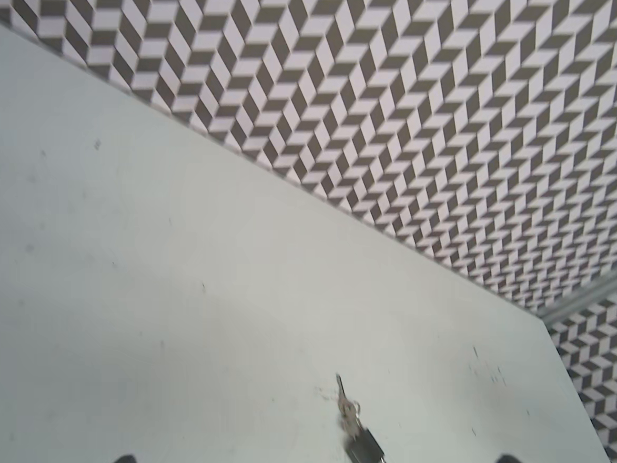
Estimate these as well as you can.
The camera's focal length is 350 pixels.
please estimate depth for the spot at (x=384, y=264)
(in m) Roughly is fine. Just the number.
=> 0.54
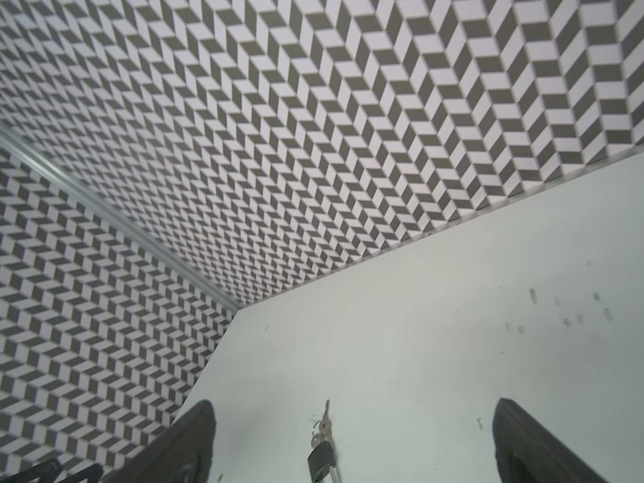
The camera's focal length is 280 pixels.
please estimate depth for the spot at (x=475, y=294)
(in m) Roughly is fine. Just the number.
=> 0.31
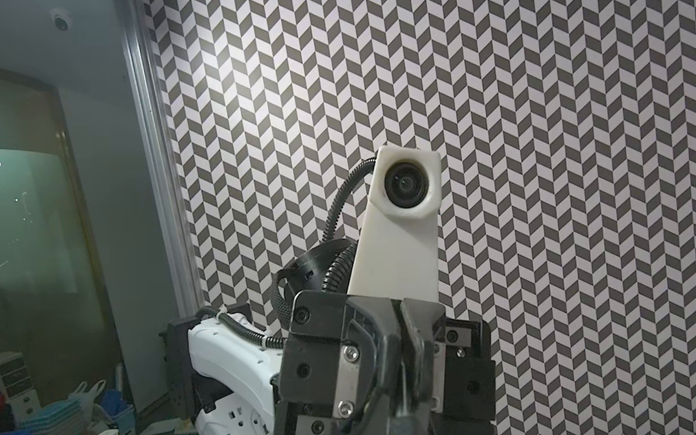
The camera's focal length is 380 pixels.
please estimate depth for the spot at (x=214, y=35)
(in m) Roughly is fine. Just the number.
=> 0.73
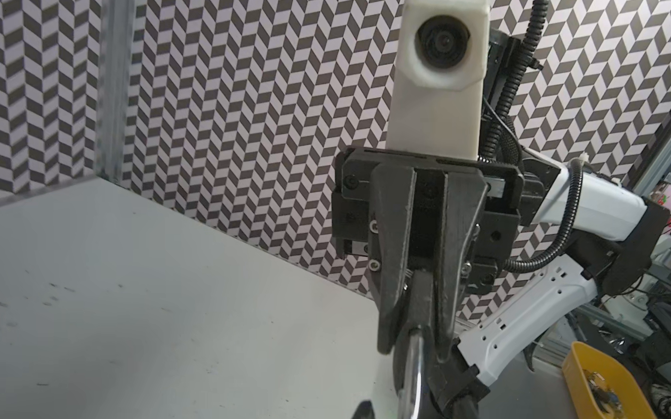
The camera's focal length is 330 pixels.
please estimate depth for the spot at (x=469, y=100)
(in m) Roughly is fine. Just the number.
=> 0.15
